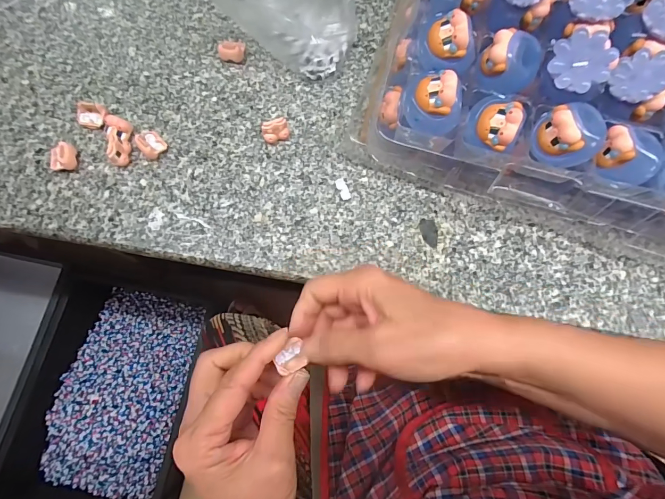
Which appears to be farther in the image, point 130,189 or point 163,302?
point 163,302

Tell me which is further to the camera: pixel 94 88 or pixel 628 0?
pixel 94 88

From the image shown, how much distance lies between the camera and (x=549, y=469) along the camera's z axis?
0.956ft

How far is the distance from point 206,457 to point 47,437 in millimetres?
967

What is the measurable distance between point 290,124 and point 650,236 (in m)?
0.336

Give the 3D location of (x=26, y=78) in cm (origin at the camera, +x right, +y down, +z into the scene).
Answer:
(-29.1, -16.2, 33.4)

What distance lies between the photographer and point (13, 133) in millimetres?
319

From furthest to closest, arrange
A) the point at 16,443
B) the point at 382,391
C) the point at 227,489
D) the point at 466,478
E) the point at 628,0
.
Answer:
the point at 16,443 → the point at 382,391 → the point at 466,478 → the point at 628,0 → the point at 227,489

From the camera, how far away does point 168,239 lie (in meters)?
0.299

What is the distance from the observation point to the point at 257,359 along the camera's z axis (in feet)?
0.729

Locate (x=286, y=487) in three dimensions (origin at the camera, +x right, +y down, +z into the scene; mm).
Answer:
(-27, 140, 207)

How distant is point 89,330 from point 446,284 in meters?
1.005

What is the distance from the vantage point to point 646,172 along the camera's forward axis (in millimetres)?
239

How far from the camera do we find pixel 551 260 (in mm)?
304

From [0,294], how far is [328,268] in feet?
4.176

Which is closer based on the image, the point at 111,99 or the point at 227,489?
the point at 227,489

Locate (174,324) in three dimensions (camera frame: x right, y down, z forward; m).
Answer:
(-0.436, 0.206, 0.966)

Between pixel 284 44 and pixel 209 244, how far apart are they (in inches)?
8.14

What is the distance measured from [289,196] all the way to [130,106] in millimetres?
176

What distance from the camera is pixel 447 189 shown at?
31.8 centimetres

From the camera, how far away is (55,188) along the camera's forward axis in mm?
308

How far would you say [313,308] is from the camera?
0.812 feet

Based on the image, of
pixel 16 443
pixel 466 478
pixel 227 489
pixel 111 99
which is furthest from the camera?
pixel 16 443
